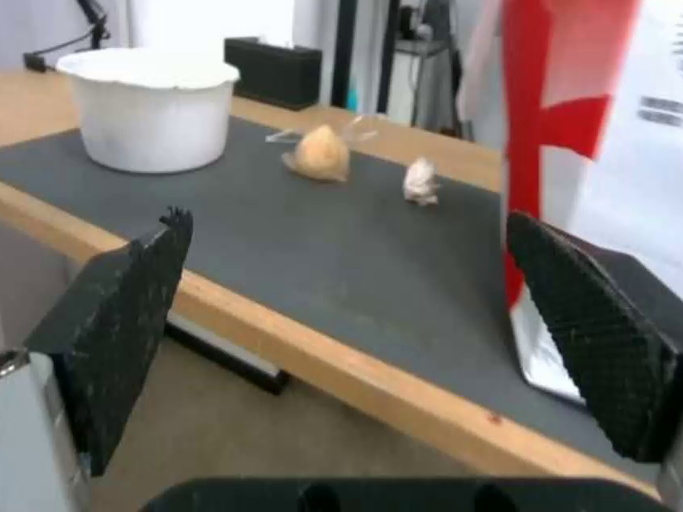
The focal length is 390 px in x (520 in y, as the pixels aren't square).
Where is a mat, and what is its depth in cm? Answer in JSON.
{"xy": [299, 240], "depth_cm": 41.9}
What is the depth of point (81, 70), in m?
0.531
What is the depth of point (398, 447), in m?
1.237
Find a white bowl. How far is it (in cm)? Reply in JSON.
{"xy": [151, 107], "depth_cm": 45.4}
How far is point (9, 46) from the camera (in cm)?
120.8
